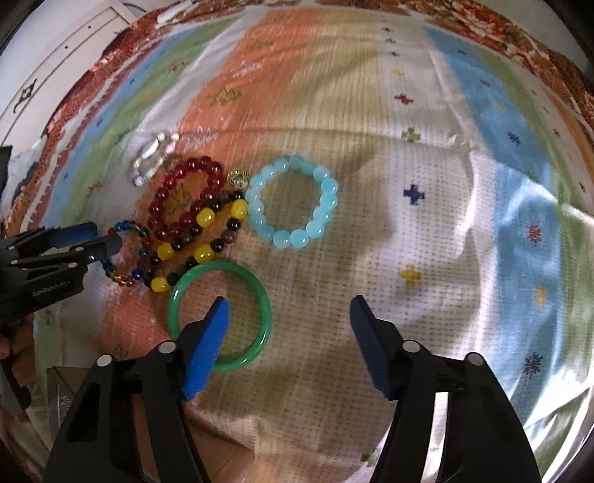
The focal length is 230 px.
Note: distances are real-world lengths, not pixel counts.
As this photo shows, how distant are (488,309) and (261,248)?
165 millimetres

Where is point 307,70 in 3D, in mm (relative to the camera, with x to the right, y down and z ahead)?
(12, -193, 211)

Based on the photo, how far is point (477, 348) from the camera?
106mm

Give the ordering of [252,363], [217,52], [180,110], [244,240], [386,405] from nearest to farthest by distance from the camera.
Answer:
[386,405]
[252,363]
[244,240]
[180,110]
[217,52]

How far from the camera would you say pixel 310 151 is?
17.0cm

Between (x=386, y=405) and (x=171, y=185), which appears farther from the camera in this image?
(x=171, y=185)

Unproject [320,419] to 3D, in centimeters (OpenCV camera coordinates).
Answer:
(1.4, 10.2, 10.5)

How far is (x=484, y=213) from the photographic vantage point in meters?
0.137

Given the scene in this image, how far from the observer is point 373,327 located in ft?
0.276

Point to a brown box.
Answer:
[218,452]

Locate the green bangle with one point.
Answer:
(218, 267)

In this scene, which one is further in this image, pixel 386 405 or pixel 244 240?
pixel 244 240

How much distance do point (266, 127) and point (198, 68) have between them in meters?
0.203

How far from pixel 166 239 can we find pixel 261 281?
85 mm

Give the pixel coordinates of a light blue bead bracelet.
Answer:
(294, 238)

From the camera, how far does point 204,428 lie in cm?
11.1

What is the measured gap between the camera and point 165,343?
7.3 centimetres

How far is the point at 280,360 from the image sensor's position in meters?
0.126

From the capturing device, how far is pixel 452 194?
14.2 centimetres

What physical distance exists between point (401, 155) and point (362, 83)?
0.341 ft
